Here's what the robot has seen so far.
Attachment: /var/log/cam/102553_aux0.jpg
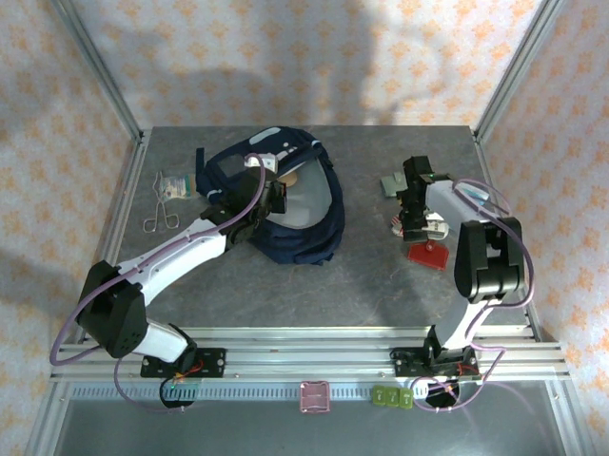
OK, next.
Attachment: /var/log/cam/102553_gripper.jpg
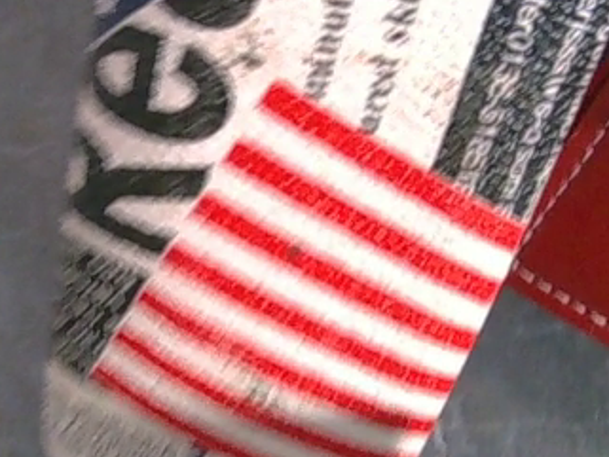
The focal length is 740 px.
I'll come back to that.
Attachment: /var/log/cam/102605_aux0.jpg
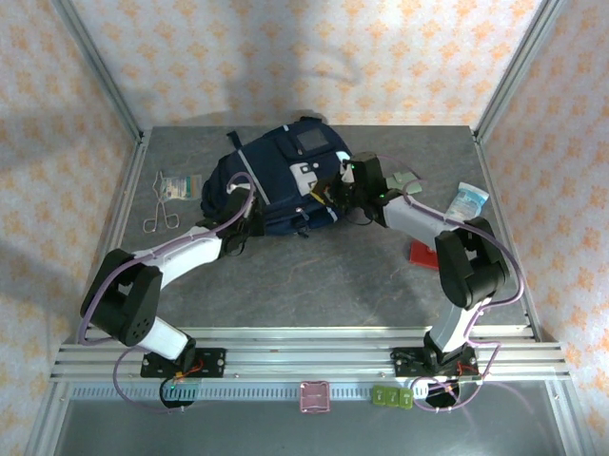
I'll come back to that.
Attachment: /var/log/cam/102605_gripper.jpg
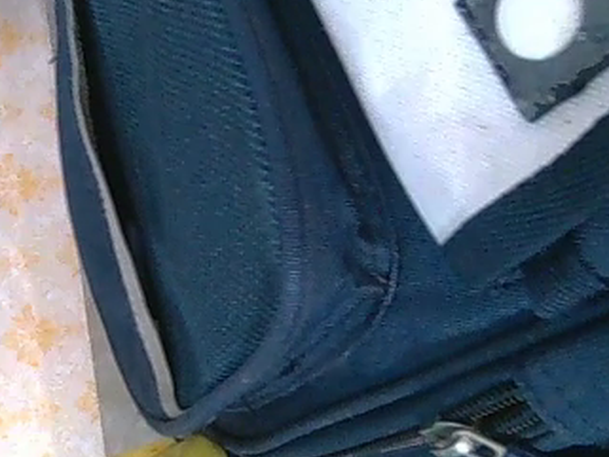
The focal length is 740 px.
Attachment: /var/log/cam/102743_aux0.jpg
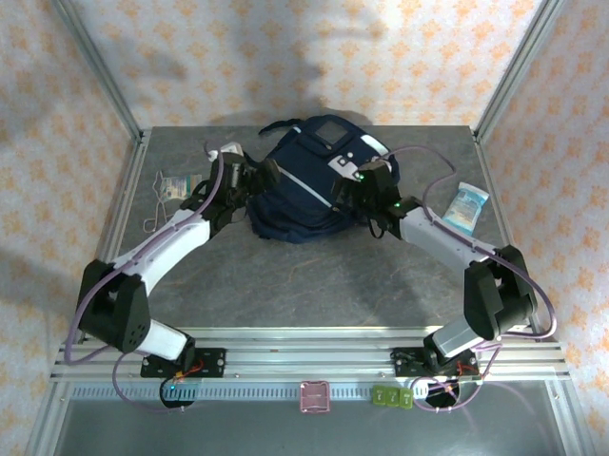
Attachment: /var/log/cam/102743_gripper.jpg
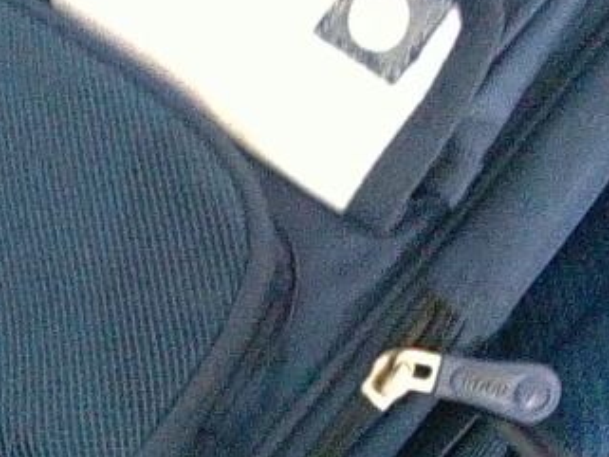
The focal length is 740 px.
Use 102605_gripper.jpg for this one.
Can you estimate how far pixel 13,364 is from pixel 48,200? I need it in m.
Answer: 0.159 m.
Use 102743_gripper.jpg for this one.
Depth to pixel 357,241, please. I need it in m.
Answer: 0.177 m.
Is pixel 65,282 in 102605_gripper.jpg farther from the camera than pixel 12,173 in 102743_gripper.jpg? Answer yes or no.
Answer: Yes.
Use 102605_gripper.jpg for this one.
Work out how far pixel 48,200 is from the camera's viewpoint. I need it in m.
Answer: 0.695 m.
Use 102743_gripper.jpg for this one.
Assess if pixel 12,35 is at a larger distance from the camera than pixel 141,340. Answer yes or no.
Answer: Yes.
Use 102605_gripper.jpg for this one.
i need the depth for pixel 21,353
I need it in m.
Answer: 0.673 m.
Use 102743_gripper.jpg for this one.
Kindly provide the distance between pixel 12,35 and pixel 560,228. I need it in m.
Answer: 0.146 m.
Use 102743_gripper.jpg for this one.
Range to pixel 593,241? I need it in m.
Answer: 0.190 m.
